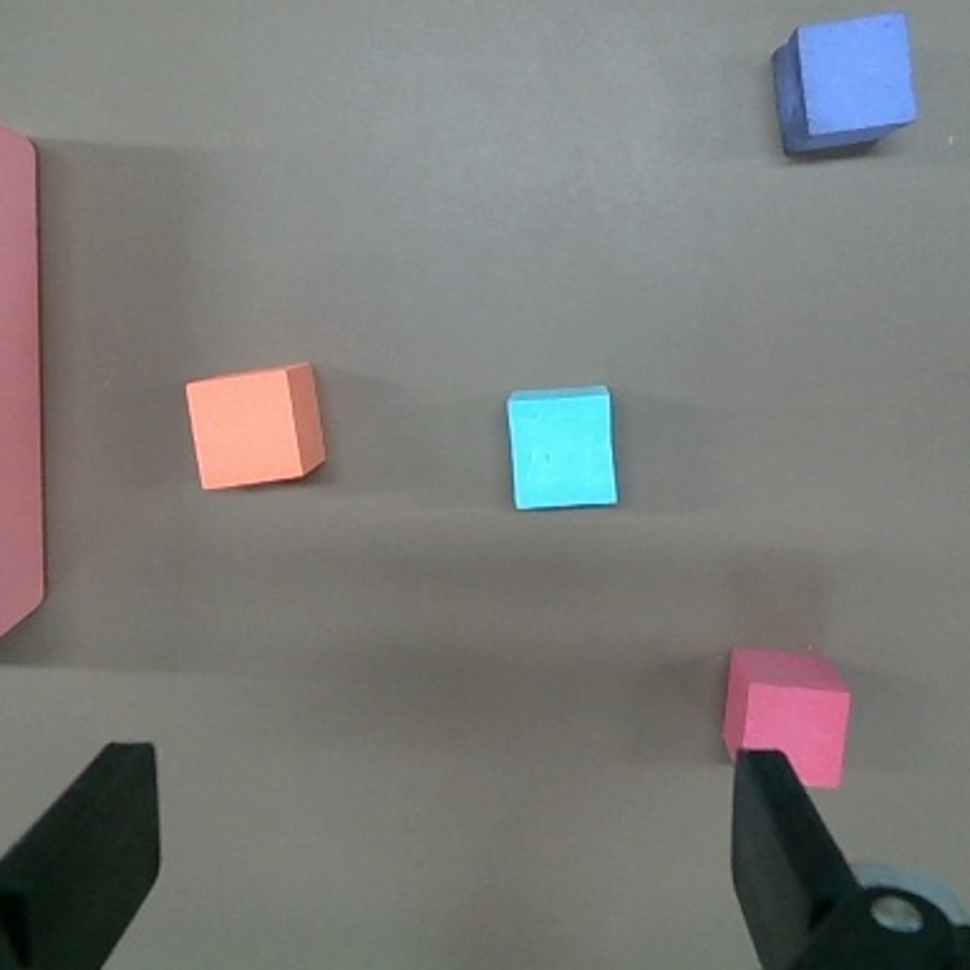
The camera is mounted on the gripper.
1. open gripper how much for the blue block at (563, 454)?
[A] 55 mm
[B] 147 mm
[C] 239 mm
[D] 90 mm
A
